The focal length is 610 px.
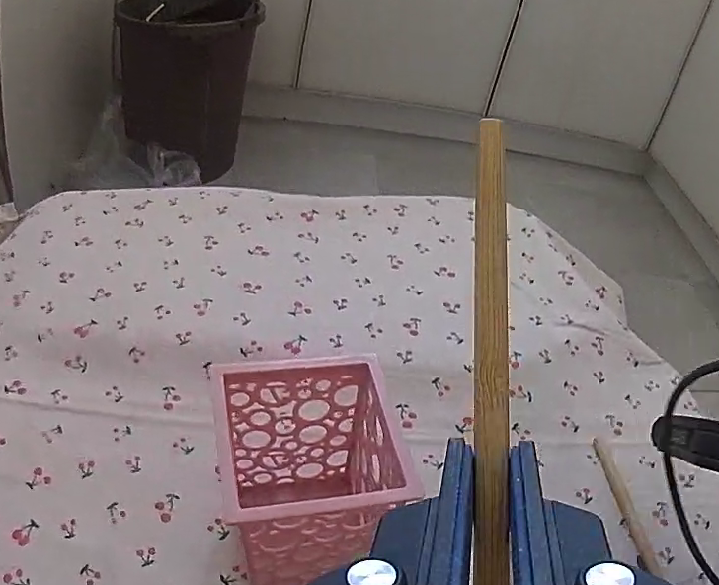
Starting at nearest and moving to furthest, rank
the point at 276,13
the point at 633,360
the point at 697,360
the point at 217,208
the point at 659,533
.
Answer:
the point at 659,533 < the point at 633,360 < the point at 217,208 < the point at 697,360 < the point at 276,13

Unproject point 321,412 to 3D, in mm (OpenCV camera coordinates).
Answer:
(-19, 57, 291)

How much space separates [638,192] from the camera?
1.29 m

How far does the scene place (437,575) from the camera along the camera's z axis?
0.08m

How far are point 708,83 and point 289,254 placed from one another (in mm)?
1026

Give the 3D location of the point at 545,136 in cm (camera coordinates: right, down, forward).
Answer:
(40.3, -35.0, 127.9)

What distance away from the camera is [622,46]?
1.12 m

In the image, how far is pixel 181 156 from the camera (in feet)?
3.08

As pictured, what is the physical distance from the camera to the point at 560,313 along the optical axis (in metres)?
0.47

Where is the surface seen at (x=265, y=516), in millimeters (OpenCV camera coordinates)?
(-37, 81, 213)

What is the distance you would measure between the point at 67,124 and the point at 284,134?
1.477ft

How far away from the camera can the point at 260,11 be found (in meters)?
0.93

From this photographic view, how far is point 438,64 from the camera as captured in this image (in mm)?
1166

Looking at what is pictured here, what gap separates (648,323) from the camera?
3.026ft

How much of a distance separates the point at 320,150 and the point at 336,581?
1.16m

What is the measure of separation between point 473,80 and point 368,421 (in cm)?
106.1

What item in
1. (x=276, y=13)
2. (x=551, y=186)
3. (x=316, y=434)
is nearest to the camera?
(x=316, y=434)

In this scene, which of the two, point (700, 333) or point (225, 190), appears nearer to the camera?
point (225, 190)

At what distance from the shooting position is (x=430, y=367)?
40.9 centimetres

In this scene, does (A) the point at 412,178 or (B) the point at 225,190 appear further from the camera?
(A) the point at 412,178

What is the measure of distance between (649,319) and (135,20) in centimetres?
96.2

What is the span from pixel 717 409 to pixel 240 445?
0.77m
